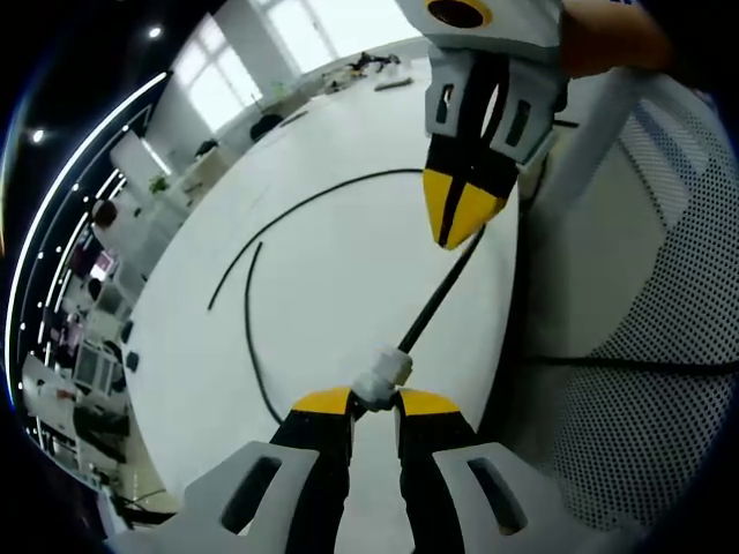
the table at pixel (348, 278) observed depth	29.9 cm.
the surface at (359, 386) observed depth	10.3 cm.
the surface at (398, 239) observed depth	30.4 cm.
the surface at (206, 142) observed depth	242.6 cm.
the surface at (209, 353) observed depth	32.3 cm.
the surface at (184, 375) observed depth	32.0 cm.
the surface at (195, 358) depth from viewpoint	33.1 cm.
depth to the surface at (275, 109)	218.5 cm.
